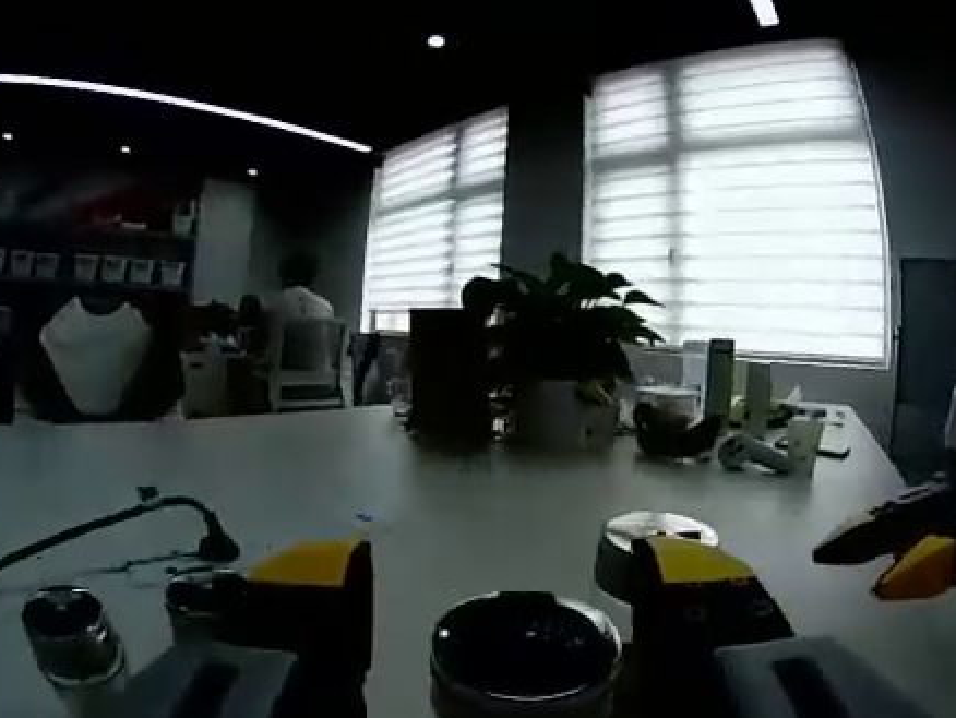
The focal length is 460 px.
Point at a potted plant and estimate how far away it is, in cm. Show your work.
Location: (562, 326)
Endpoints: (548, 272), (612, 437)
Apparent size = sqrt((612 - 548)^2 + (437 - 272)^2) = 177 px
Physical size ≈ 34.2 cm
Depth = focal length * physical size / apparent size = 460 * 34.2 / 177 = 88.9 cm
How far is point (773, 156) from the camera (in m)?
1.984
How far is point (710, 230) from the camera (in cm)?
224.3
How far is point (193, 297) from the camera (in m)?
3.982
